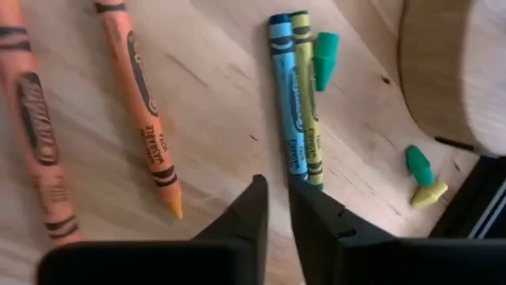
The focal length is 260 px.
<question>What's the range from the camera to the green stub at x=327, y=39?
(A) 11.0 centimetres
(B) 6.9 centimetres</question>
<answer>(A)</answer>
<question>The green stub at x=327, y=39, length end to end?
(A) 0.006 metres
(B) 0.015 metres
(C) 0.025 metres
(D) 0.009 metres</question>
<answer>(C)</answer>
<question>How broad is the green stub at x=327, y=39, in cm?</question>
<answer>1.0 centimetres</answer>
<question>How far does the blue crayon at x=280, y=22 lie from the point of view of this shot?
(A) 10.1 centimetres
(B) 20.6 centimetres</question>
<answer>(A)</answer>
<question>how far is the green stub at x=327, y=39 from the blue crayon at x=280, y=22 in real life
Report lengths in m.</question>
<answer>0.023 metres</answer>
